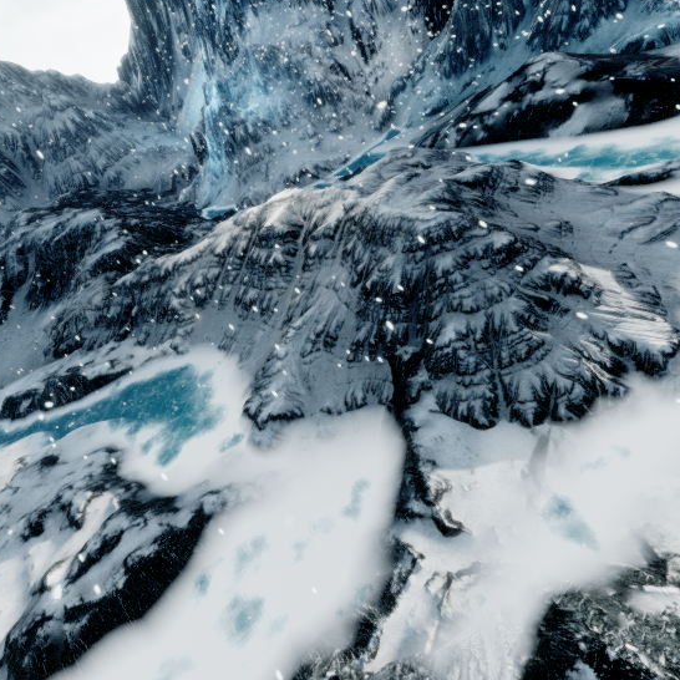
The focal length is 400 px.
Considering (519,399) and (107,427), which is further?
(107,427)

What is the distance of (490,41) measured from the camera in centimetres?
1470

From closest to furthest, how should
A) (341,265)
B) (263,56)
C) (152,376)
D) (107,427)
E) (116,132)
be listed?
1. (341,265)
2. (107,427)
3. (152,376)
4. (263,56)
5. (116,132)

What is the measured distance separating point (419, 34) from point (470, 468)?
1883cm

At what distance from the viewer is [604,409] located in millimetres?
4054

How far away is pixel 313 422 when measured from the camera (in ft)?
18.1

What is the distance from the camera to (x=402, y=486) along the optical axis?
165 inches

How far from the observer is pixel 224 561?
4604mm

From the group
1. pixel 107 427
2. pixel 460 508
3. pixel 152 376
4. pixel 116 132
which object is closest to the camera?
pixel 460 508

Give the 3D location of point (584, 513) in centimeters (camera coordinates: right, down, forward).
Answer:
(227, 161, 360)

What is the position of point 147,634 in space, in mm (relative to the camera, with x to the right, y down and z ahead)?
(-2094, 3213, 4175)

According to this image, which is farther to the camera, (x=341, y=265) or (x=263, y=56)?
(x=263, y=56)

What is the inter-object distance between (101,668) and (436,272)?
19.6 ft

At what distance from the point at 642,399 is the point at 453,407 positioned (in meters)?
1.86

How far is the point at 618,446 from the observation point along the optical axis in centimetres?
394

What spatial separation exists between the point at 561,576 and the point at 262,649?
2880 millimetres

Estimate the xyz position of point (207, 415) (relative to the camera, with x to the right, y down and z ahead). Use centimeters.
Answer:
(-237, 136, 708)

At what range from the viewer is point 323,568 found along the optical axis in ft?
13.6

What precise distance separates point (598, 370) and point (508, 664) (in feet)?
9.61

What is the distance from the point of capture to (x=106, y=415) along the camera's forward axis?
869cm

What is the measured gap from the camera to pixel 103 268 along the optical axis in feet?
40.8

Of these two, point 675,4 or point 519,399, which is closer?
point 519,399

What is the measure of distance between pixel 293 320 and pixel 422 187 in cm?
329
